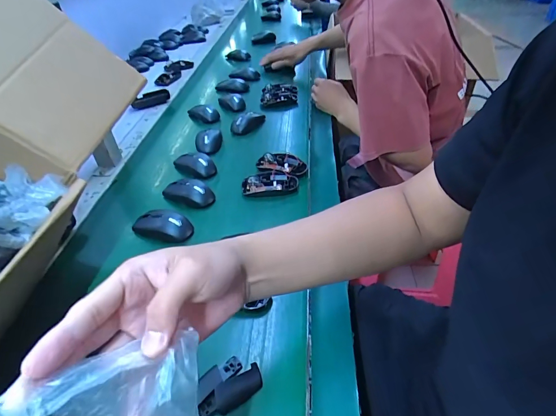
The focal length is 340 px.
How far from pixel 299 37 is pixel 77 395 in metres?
1.627

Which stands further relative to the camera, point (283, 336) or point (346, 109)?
point (346, 109)

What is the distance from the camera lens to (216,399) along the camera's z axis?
0.358 meters

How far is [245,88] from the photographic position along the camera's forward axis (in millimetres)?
1031

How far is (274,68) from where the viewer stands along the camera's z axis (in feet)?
3.604

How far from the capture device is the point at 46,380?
190 mm

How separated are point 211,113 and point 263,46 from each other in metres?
0.612

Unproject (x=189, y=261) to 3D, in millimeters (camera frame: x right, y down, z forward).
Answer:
(-63, 38, 243)

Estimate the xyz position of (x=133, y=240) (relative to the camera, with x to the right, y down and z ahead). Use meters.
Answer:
(-0.276, 0.062, 0.655)

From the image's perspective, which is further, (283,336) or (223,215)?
(223,215)

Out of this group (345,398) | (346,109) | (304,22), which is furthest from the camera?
(304,22)

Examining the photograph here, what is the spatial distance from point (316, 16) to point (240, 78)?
75.6 centimetres

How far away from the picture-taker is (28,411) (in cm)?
17.6

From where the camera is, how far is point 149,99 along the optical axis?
3.192 ft

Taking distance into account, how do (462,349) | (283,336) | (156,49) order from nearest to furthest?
(462,349)
(283,336)
(156,49)

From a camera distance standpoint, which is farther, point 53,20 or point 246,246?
point 53,20

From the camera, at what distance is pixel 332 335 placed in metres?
0.425

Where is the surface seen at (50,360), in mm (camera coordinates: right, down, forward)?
(-126, 85, 192)

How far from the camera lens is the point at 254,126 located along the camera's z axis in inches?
32.43

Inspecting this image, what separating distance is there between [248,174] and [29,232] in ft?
1.182

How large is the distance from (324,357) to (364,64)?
1.573 ft

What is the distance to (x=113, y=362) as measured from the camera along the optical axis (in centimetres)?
21.4

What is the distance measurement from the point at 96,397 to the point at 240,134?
26.74 inches
